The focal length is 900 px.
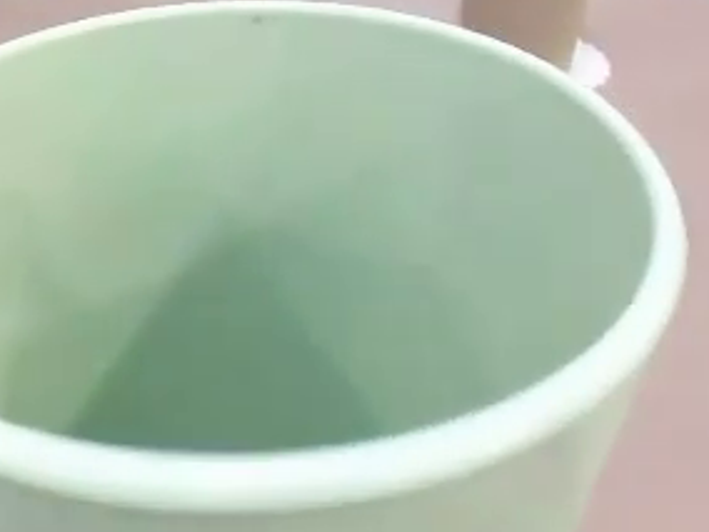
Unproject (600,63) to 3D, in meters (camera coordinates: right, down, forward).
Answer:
(0.148, -0.119, 0.516)

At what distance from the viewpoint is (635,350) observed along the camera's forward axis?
0.07 meters

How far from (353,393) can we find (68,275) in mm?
46

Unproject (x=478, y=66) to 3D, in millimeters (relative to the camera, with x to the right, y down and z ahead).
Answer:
(15, -23, 104)

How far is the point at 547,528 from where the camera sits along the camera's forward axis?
71mm

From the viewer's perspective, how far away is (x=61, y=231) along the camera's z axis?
0.366 ft

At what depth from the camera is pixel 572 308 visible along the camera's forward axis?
0.321ft

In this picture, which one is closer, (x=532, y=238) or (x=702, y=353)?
(x=532, y=238)

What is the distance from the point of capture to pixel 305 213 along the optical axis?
0.12m

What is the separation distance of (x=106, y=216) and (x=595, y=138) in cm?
6.3

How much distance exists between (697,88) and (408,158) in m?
0.44

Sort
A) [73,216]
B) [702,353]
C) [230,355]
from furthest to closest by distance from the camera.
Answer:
[702,353] → [230,355] → [73,216]

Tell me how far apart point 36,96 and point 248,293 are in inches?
1.67

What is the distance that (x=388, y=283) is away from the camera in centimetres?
12.4

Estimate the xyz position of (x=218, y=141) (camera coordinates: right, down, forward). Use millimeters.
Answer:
(-18, -16, 117)

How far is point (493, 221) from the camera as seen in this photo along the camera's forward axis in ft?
0.36

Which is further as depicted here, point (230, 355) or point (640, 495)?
point (640, 495)

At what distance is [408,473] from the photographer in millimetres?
55

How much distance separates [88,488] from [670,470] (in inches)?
9.82

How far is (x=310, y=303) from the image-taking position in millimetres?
129

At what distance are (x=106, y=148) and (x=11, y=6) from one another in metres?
0.53

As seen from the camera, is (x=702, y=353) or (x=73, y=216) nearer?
(x=73, y=216)

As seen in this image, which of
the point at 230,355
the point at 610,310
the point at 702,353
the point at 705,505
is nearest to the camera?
the point at 610,310
